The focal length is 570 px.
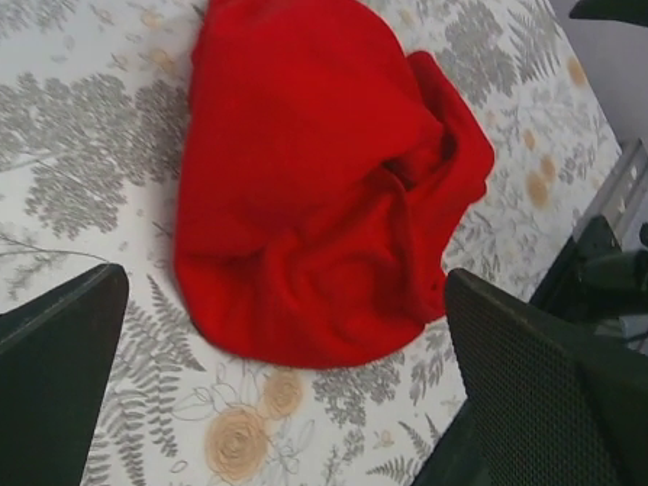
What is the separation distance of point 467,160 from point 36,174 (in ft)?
0.811

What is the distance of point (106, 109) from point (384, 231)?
0.172 metres

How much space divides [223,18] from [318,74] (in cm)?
6.1

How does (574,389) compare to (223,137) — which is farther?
(223,137)

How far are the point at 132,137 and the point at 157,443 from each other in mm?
163

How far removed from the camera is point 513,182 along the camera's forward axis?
1.837 ft

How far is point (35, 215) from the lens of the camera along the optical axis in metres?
0.269

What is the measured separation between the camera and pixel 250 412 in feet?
1.076

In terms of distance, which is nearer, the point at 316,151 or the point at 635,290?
the point at 316,151

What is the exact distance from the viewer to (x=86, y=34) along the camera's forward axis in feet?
0.987

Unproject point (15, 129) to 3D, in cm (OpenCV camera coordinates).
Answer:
(-15.3, -5.6, 26.9)

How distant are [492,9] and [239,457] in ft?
1.686

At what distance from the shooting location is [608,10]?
31.5cm

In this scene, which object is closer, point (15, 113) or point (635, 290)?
point (15, 113)

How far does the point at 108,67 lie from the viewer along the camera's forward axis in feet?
1.005

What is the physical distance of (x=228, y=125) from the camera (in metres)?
0.286

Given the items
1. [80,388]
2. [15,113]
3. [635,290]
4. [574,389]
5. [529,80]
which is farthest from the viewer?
[529,80]

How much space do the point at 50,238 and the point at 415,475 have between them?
0.936 ft

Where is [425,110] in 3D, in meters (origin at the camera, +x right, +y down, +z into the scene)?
(0.058, -0.076, 0.329)

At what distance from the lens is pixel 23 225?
0.264m

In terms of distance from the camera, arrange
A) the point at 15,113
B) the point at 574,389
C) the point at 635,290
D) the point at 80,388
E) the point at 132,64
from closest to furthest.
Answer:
the point at 574,389, the point at 80,388, the point at 15,113, the point at 132,64, the point at 635,290

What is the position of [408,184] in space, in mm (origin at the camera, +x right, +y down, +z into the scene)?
(52, -36, 357)

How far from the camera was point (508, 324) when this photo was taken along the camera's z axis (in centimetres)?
10.9
